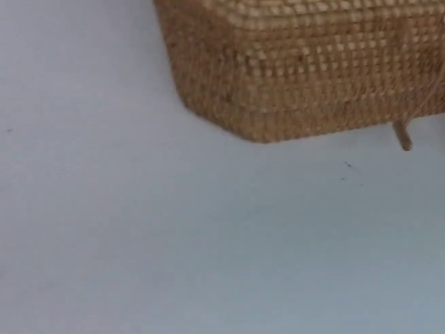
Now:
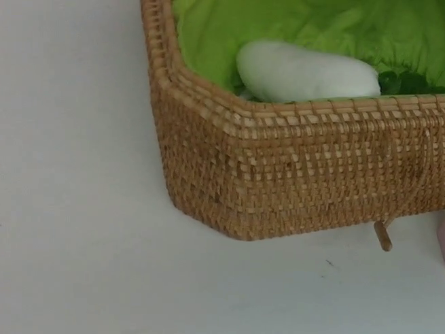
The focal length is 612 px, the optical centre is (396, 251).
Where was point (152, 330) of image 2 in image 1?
[171, 236]
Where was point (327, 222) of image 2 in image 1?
[343, 123]
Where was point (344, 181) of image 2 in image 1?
[359, 76]
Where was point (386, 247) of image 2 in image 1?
[406, 147]
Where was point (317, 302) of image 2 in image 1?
[336, 206]
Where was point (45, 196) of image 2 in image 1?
[52, 101]
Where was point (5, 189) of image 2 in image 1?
[12, 95]
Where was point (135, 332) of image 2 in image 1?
[155, 239]
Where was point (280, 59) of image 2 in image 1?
out of view
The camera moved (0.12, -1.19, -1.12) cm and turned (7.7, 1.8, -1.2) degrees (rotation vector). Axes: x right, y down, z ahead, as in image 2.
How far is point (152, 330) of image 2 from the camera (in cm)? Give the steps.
Match in image 1: (171, 236)
Lens distortion: small
Corrected for the turn = (171, 236) rotated by (-7.7, -1.8, 1.2) degrees = (147, 314)
Parallax in y = 314 - 330 = -16 px
Pixels from centre = 314 - 251 = 63 px
Depth = (focal length × move down - pixels from centre × move ahead) / parallax = (612 × (-1.19) - 63 × (-1.12)) / (-16) = (-728.28 - (-70.56)) / (-16) = -657.72 / (-16) = 41.1 cm
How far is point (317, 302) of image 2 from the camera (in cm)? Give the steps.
Match in image 1: (336, 206)
Lens distortion: small
Corrected for the turn = (336, 206) rotated by (-7.7, -1.8, 1.2) degrees = (317, 287)
Parallax in y = 287 - 302 = -15 px
Pixels from centre = 287 - 251 = 36 px
Depth = (focal length × move down - pixels from centre × move ahead) / parallax = (612 × (-1.19) - 36 × (-1.12)) / (-15) = (-728.28 - (-40.32)) / (-15) = -687.96 / (-15) = 45.9 cm
